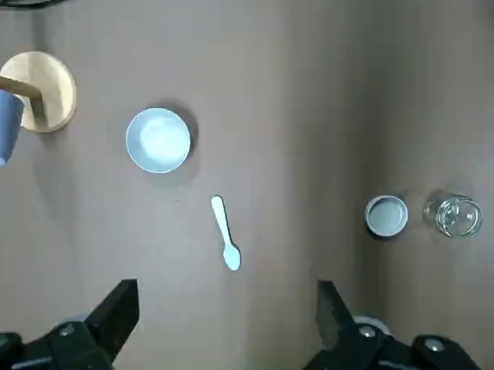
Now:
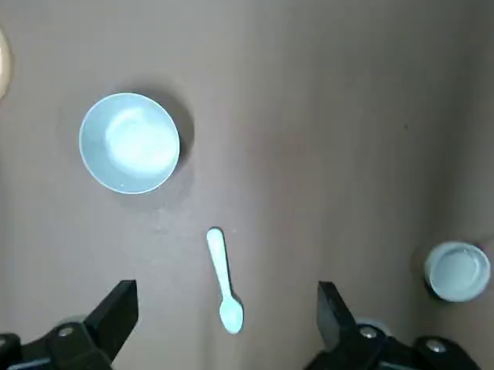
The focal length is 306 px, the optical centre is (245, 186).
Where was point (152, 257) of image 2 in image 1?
[174, 218]
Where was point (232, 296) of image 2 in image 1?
[231, 244]
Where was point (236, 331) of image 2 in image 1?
[236, 269]
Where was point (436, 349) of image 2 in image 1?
on the gripper
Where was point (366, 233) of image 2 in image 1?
[320, 193]
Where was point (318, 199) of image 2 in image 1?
[285, 170]
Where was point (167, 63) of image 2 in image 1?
[178, 86]
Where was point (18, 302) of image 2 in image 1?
[83, 257]
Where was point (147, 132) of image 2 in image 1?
[167, 132]
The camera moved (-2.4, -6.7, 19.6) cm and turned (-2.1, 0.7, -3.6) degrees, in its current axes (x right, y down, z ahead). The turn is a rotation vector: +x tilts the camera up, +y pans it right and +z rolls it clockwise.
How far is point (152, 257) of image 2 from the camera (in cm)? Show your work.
Match in image 1: (174, 218)
Lens distortion: small
Corrected for the turn = (174, 218) rotated by (2.1, -0.7, 3.6) degrees = (169, 202)
Disparity in y = 202 - 257 = -55 px
Pixels from centre = 202 - 186 = 16 px
Depth = (focal length · move down - pixels from centre · move ahead) / disparity = (306 · (-6.7) - 16 · 19.6) / (-55) = (-2050.2 - 313.6) / (-55) = -2363.8 / (-55) = 43.0 cm
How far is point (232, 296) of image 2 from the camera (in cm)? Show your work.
Match in image 1: (231, 244)
Lens distortion: small
Corrected for the turn = (231, 244) rotated by (2.1, -0.7, 3.6) degrees = (224, 231)
Disparity in y = 231 - 296 = -65 px
Pixels from centre = 231 - 186 = 45 px
Depth = (focal length · move down - pixels from centre · move ahead) / disparity = (306 · (-6.7) - 45 · 19.6) / (-65) = (-2050.2 - 882) / (-65) = -2932.2 / (-65) = 45.1 cm
